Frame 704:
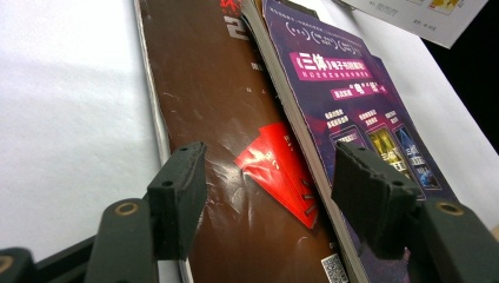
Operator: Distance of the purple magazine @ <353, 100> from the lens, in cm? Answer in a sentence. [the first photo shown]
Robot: The camera sees the purple magazine @ <353, 100> at a depth of 22.1 cm.
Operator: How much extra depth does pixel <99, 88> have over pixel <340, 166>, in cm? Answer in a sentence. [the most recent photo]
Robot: Subtracting the depth of pixel <340, 166> from that of pixel <99, 88> gives 3.2 cm.
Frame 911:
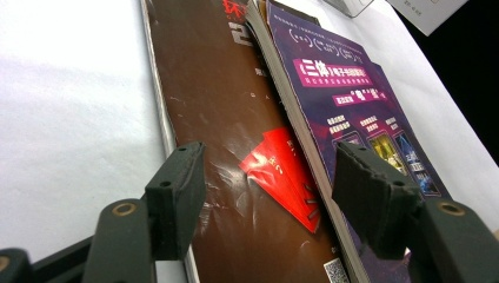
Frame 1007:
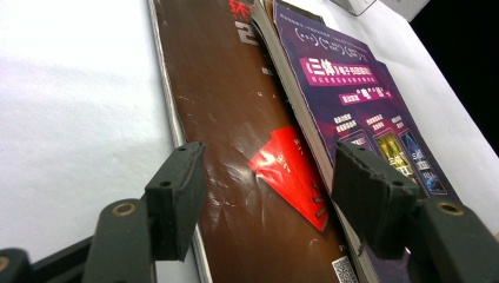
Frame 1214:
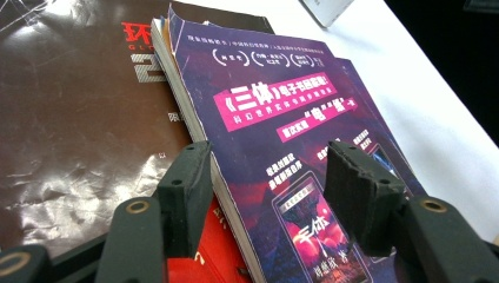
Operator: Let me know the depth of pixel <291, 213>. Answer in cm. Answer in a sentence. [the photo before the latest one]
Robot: Pixel <291, 213> has a depth from the camera of 14.9 cm.
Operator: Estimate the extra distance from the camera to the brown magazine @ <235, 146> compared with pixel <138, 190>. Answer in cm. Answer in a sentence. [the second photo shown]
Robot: The depth of the brown magazine @ <235, 146> exceeds that of pixel <138, 190> by 3.6 cm.
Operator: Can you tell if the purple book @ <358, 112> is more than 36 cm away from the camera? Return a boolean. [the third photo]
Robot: False
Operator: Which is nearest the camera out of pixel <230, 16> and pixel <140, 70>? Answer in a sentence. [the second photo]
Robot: When pixel <230, 16> and pixel <140, 70> are compared by distance to the camera, the closer is pixel <140, 70>.
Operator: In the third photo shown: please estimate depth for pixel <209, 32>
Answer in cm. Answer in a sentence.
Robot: Pixel <209, 32> is at a depth of 18.3 cm.
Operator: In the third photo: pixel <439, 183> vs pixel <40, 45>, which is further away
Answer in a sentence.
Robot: For pixel <439, 183> versus pixel <40, 45>, the deeper object is pixel <439, 183>.
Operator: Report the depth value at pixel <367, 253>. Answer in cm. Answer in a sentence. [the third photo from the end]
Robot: The camera is separated from pixel <367, 253> by 14.7 cm.
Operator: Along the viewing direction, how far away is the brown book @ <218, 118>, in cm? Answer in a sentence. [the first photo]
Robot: The brown book @ <218, 118> sits 15.3 cm from the camera.
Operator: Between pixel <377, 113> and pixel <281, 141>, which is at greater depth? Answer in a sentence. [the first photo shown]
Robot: Depth comparison of pixel <377, 113> and pixel <281, 141>: the farther is pixel <377, 113>.
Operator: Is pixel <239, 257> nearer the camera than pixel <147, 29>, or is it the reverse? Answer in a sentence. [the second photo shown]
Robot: Between pixel <239, 257> and pixel <147, 29>, the one more in the foreground is pixel <239, 257>.
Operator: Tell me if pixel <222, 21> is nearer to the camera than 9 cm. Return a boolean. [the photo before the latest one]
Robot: False
